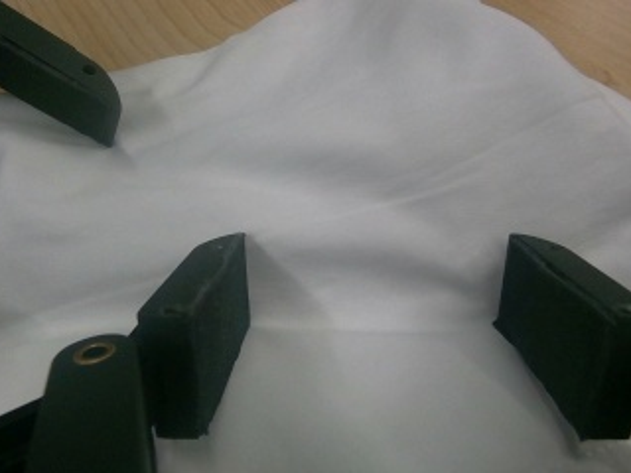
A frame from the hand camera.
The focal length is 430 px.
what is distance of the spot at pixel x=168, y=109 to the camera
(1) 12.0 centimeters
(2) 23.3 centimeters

(1) 12.0 centimeters

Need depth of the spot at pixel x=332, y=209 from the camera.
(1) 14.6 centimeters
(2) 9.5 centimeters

(2) 9.5 centimeters

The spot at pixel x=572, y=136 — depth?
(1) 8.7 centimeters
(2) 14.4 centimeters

(1) 8.7 centimeters

